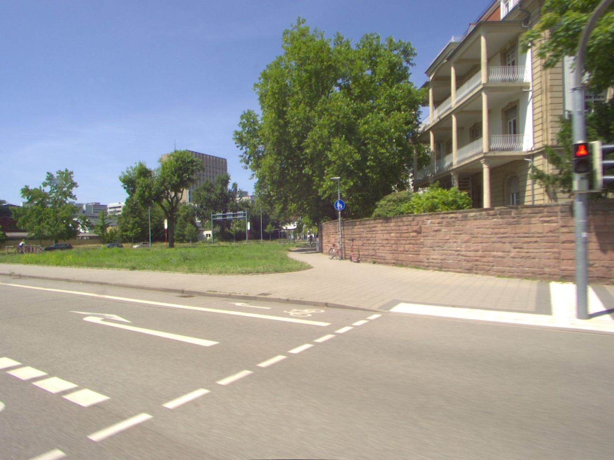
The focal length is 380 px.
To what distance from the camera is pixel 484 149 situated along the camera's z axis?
2505 centimetres

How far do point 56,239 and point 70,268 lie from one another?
57548 millimetres

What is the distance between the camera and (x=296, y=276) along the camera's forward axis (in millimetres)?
14239

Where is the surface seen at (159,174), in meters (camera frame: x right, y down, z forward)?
(-16.48, -5.97, 41.41)

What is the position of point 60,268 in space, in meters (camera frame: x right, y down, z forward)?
(-13.18, 2.01, 19.57)

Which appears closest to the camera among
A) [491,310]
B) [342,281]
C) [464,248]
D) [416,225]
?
[491,310]

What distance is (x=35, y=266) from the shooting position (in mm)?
21703

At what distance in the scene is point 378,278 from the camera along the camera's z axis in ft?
43.4

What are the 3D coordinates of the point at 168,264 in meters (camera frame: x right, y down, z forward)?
(-7.38, 1.75, 19.66)

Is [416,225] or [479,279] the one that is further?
[416,225]

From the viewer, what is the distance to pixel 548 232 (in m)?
11.9

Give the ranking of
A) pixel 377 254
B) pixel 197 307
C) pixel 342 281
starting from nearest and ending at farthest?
pixel 197 307 → pixel 342 281 → pixel 377 254

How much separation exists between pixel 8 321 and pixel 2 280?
37.1ft

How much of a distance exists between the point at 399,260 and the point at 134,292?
36.0 ft

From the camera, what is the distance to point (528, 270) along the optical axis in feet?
40.4

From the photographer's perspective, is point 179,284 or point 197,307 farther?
point 179,284

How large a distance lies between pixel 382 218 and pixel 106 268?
14139mm

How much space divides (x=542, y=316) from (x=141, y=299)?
9598 millimetres

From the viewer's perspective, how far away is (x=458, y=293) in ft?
34.0

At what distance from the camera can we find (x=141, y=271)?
16.9 m

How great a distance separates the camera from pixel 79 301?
9.91 meters

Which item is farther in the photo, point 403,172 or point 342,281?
point 403,172

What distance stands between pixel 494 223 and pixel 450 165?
18.3 meters
